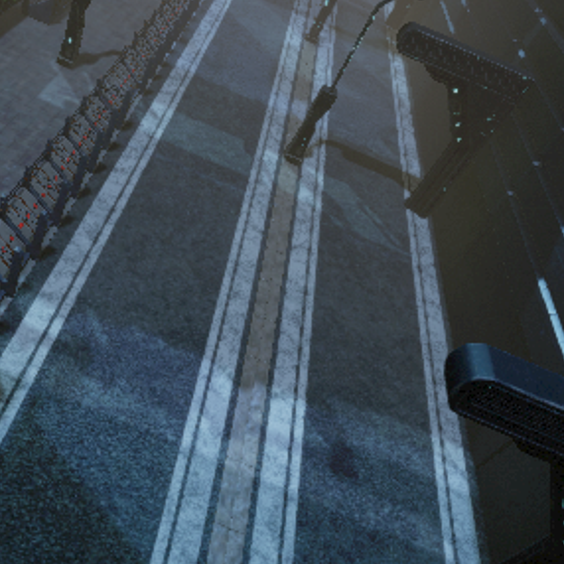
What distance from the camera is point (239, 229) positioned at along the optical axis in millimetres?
16202

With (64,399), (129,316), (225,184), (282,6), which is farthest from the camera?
(282,6)

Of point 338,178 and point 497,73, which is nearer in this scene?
point 497,73

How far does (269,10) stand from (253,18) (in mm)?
1921

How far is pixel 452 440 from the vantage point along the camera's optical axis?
14345 millimetres

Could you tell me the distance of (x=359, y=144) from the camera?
74.4ft

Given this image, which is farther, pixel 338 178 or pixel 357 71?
pixel 357 71

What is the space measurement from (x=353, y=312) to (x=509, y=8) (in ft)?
40.0

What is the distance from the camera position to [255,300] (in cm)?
1459

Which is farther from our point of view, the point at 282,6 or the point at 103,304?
the point at 282,6

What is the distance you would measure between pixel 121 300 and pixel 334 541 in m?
5.88

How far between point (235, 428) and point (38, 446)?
144 inches

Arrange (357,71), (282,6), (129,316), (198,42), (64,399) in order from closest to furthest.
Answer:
1. (64,399)
2. (129,316)
3. (198,42)
4. (357,71)
5. (282,6)

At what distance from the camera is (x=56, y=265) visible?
12.5 metres

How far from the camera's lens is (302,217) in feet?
58.6

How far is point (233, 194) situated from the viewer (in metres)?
17.2

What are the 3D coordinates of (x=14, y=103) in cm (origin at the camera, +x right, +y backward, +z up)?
(-719, -1571, 483)

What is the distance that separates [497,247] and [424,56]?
5407mm

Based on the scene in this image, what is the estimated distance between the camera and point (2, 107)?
15.4 m

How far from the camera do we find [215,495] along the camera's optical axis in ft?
35.4

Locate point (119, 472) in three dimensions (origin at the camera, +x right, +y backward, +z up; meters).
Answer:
(-2.70, -10.17, -3.09)

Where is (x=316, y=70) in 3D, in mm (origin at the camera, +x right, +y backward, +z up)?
(1241, -26144, 8737)

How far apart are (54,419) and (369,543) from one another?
580 cm
